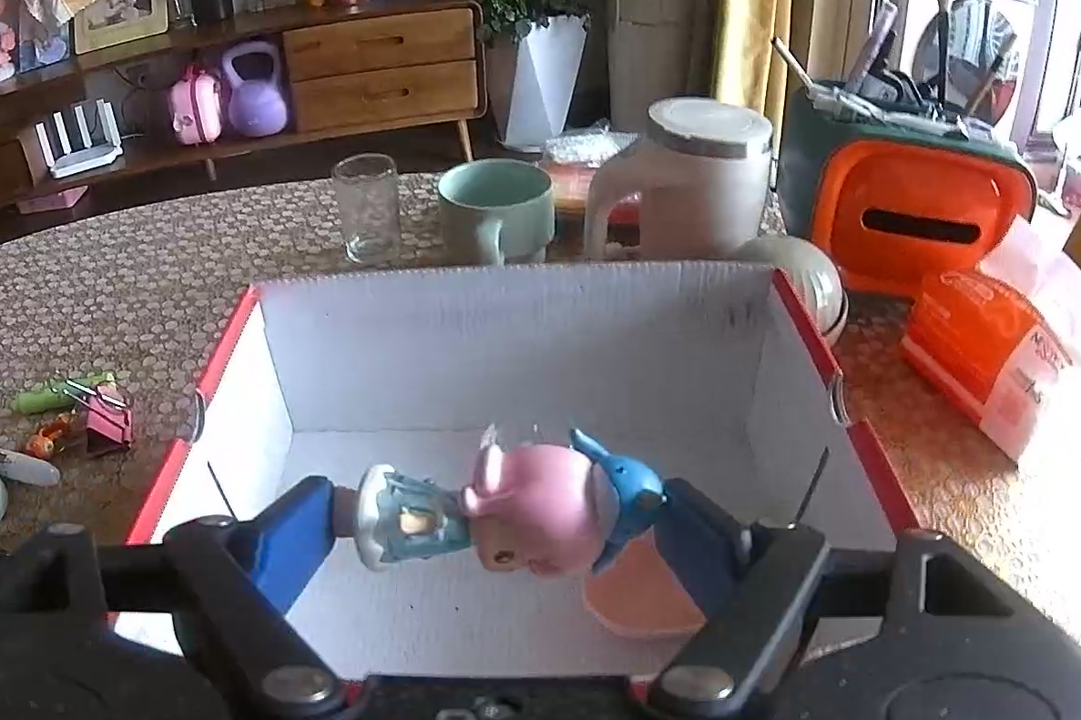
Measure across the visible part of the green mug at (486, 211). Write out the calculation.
Actual size: about 8.1 cm
Edges: (439, 214), (554, 209)
Apparent size = sqrt((554 - 439)^2 + (214 - 209)^2) = 115 px
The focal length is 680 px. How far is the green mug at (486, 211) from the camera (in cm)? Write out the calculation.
Distance from the camera = focal length * actual size / apparent size = 680 * 8.1 / 115 = 47.9 cm
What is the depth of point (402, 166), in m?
1.814
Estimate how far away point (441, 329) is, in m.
0.351
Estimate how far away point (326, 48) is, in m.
1.580
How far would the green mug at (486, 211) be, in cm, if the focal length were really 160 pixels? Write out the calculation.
Distance from the camera = focal length * actual size / apparent size = 160 * 8.1 / 115 = 11.3 cm
